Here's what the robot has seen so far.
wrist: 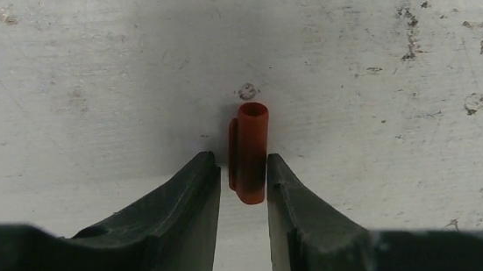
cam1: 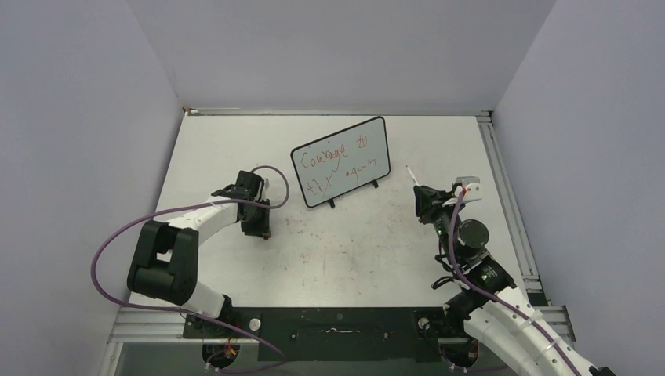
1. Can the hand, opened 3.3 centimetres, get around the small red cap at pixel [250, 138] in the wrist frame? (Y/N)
Y
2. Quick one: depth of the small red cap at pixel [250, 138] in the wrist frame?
14 centimetres
